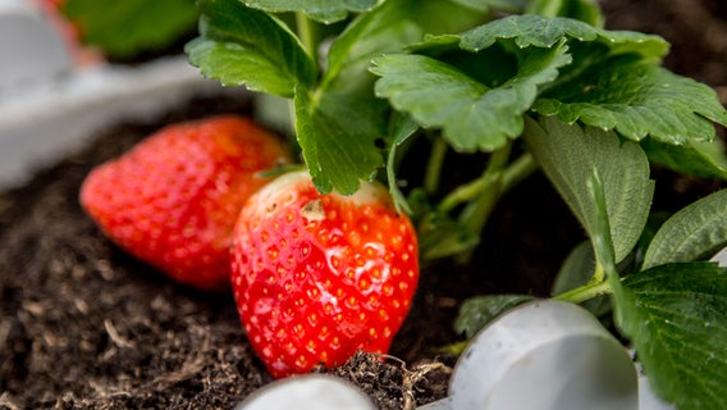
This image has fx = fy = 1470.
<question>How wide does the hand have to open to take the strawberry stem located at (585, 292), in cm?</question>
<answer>0.3 centimetres.</answer>
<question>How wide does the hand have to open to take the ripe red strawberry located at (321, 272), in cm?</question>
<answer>3.9 centimetres.</answer>
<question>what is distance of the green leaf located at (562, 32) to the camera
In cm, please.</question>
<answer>27.8 centimetres.</answer>
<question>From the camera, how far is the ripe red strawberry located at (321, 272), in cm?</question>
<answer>29.7 centimetres.</answer>
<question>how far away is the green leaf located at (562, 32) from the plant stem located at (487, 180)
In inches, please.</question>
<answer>2.7 inches.</answer>
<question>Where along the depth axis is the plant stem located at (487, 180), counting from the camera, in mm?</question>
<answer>340 millimetres.</answer>
